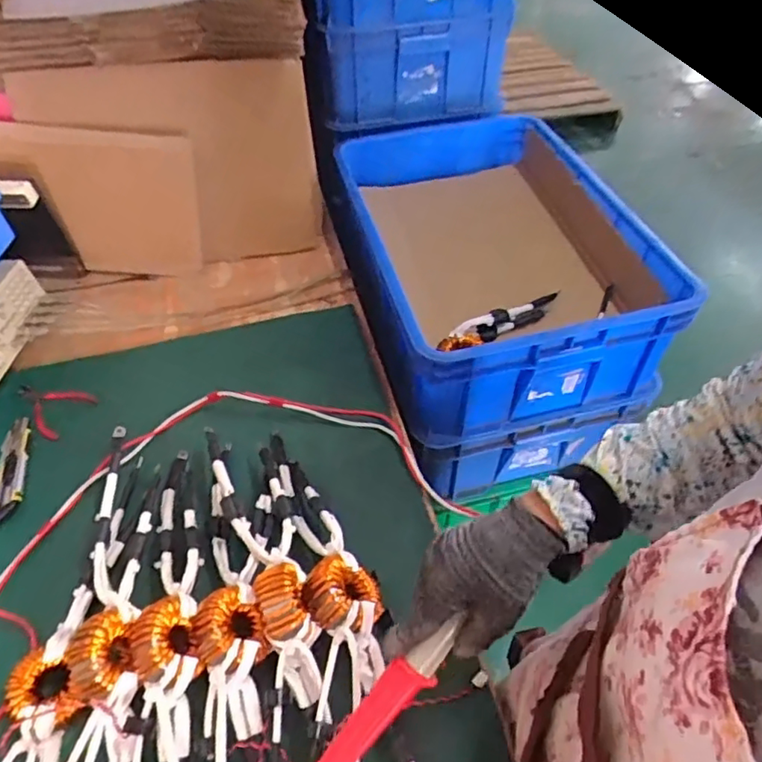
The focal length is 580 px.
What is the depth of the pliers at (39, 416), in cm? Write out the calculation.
Opposite edges: (18, 394), (97, 402)
Physical span across the view ≈ 11.2 cm
Span in the image = sqrt((97 - 18)^2 + (402 - 394)^2) = 79 px
Depth = focal length * physical span / span in the image = 580 * 11.2 / 79 = 82.2 cm
